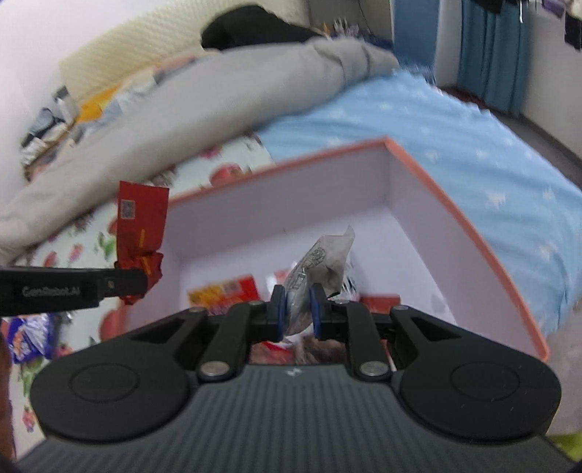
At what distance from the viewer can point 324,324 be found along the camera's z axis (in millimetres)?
95

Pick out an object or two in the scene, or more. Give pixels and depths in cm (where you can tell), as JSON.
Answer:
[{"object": "grey clear-wrapped snack packet", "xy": [320, 263]}, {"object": "box", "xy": [456, 219], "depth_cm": 21.8}]

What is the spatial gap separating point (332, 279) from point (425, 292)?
0.21 meters

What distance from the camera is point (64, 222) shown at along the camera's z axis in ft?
1.76

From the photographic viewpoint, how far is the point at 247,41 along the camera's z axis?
2.855 feet

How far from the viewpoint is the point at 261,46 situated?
2.488ft

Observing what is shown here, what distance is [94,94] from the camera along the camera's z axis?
1.35 m

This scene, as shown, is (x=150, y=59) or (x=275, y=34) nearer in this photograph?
(x=275, y=34)

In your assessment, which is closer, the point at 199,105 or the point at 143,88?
the point at 199,105

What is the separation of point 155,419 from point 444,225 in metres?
0.28

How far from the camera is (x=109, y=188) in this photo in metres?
0.55

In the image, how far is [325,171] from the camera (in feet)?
1.08

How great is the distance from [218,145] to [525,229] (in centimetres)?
64.7

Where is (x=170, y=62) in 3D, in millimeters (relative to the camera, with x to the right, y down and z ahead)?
(-460, -646, 792)

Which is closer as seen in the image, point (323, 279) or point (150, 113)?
point (323, 279)

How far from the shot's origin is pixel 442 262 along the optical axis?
26.6 cm

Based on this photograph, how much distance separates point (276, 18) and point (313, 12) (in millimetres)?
944

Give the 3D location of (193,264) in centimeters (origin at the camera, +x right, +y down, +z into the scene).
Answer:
(-14.6, 4.3, 39.0)
